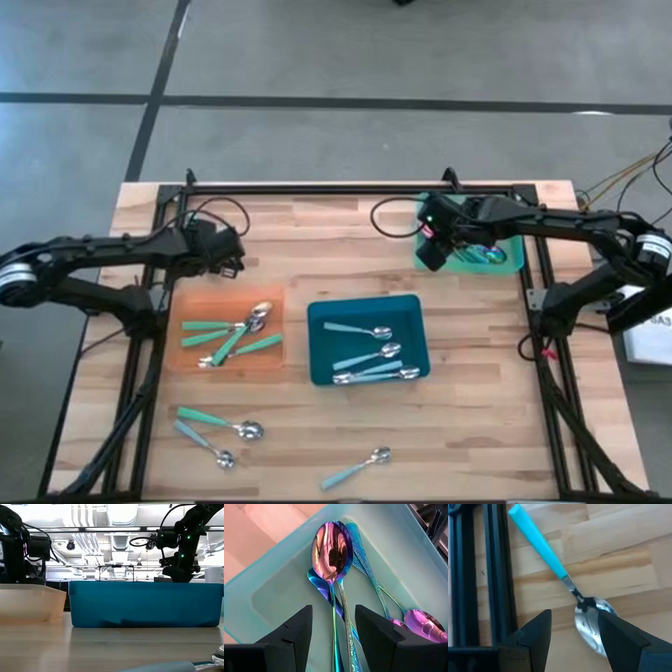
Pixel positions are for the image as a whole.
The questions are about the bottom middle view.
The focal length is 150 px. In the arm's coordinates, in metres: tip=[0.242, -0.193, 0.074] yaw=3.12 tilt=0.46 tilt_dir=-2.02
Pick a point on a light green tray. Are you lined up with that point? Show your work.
Light green tray: pixel (268, 597)
Where the gripper would land: (318, 606)
Gap right in the image ~ -0.059 m
Gap up in the image ~ 0.012 m
Image right, in the arm's axes = (cos(yaw), sin(yaw)) = (cos(3.12), sin(3.12)) = (-1.000, 0.022)
Image up, in the arm's axes = (-sin(yaw), cos(yaw)) = (-0.022, -1.000)
Move = gap right * image right + gap up * image up = -0.059 * (-1.000, 0.022) + 0.012 * (-0.022, -1.000) = (0.059, -0.013) m
Target = tip + move = (0.242, -0.193) + (0.059, -0.013) = (0.301, -0.206) m
Length of the move = sqrt(0.059**2 + (-0.013)**2) = 0.060 m
Lined up (within 0.02 m)? 0.060 >= 0.02, so no
